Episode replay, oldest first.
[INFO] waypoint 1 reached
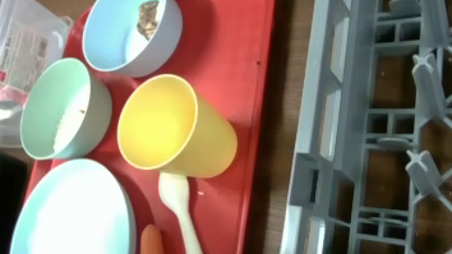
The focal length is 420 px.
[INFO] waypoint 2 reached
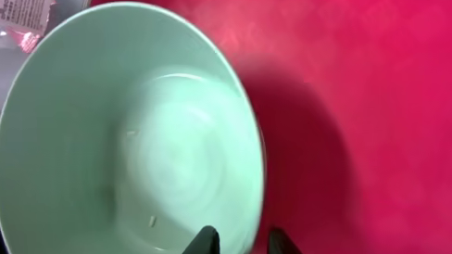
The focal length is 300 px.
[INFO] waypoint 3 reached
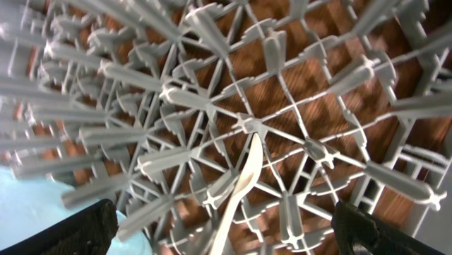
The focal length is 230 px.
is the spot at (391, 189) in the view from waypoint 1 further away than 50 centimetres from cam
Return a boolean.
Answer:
False
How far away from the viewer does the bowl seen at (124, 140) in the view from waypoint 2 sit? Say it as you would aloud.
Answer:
Sixteen centimetres
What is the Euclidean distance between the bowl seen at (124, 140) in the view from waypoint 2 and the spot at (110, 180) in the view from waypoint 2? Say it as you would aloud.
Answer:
Two centimetres
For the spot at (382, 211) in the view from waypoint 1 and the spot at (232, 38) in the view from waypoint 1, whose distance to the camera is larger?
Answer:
The spot at (232, 38) in the view from waypoint 1
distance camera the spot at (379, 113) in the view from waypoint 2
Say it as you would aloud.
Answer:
Twelve centimetres
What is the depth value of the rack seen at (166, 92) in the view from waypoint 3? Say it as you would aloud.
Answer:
Fifteen centimetres
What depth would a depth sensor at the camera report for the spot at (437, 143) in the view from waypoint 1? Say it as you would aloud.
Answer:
Twenty-eight centimetres
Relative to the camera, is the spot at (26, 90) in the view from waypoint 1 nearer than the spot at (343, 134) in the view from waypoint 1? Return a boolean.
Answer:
False
